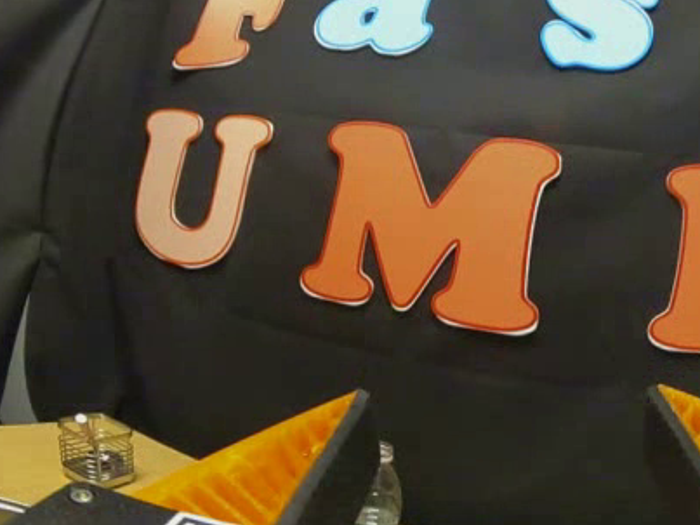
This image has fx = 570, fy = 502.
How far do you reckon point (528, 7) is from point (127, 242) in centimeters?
85.0
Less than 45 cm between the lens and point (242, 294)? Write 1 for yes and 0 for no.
0
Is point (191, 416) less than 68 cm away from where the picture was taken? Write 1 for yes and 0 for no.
0
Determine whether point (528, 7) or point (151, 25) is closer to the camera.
point (528, 7)
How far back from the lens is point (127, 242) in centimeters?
104.4
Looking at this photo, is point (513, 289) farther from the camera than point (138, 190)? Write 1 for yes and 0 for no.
0
